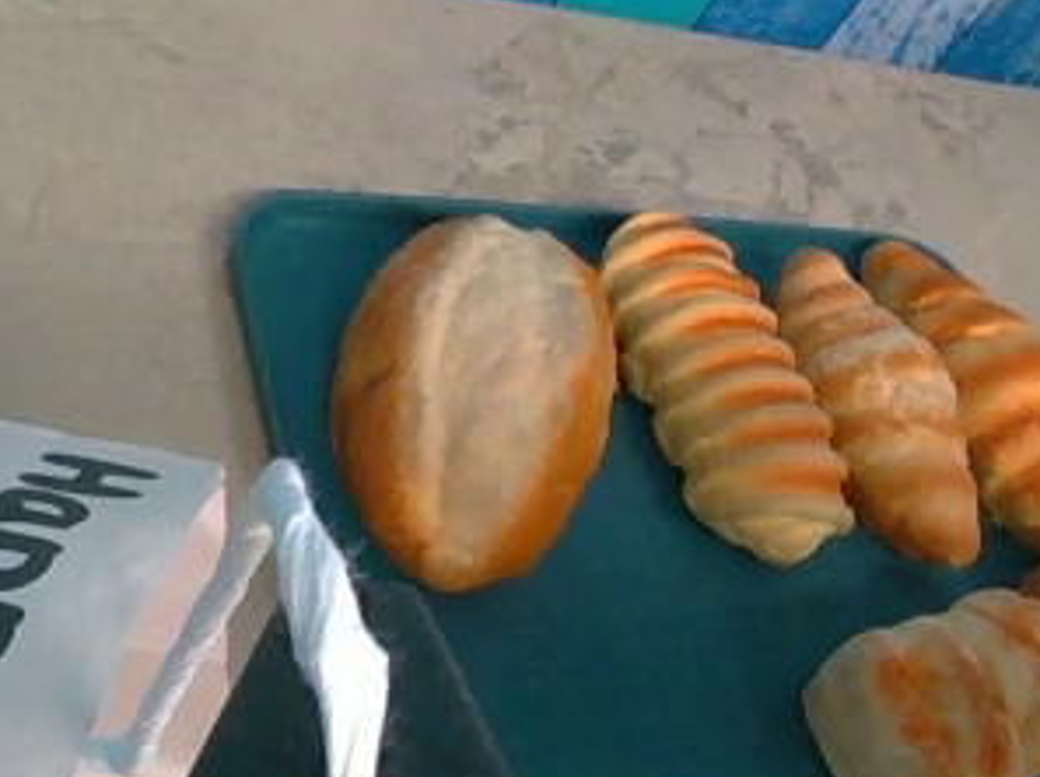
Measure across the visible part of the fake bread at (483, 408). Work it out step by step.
Actual size ≈ 9.0 cm
Edge pixels: (338, 366), (604, 444)
Size in the image = √((604 - 338)² + (444 - 366)²) = 277 px
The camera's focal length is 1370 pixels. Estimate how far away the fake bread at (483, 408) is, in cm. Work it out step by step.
Depth = focal length · actual size / size in the image = 1370 · 9.0 / 277 = 44.5 cm
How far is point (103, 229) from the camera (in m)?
0.495
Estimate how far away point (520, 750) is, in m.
0.414
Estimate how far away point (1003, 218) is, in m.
0.736
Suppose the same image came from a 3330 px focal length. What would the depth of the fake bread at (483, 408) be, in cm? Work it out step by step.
Depth = focal length · actual size / size in the image = 3330 · 9.0 / 277 = 108.2 cm
